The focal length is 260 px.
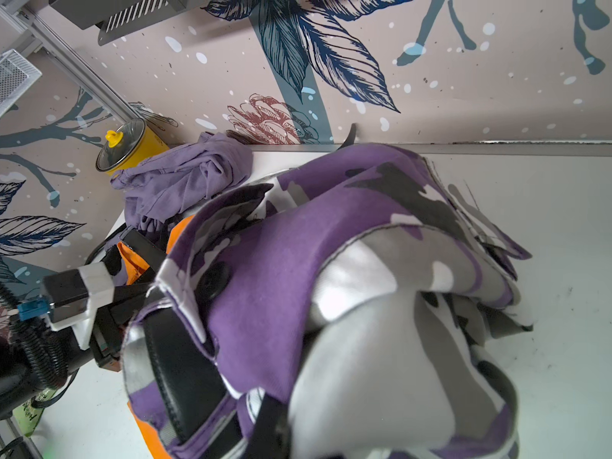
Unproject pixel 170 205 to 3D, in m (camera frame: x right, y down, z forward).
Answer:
(-0.295, -0.049, 0.540)

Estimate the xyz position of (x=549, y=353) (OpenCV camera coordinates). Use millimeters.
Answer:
(270, 128, 303)

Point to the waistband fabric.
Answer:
[284, 257]

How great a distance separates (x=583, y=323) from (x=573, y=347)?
0.029 meters

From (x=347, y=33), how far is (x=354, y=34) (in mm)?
12

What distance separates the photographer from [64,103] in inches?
25.13

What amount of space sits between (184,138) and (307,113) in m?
0.465

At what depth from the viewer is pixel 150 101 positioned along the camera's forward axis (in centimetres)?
69.7

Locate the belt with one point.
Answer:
(181, 381)

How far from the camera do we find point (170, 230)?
59.2cm

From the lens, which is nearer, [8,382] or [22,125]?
[8,382]

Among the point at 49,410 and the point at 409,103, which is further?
the point at 49,410

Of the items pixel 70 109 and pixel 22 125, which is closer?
pixel 22 125

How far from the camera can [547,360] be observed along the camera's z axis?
0.987 ft

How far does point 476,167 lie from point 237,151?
1.511 ft

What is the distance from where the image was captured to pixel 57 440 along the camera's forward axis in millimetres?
471

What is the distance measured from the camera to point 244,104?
590 mm

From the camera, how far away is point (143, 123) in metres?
0.664

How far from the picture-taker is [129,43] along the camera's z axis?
0.545m
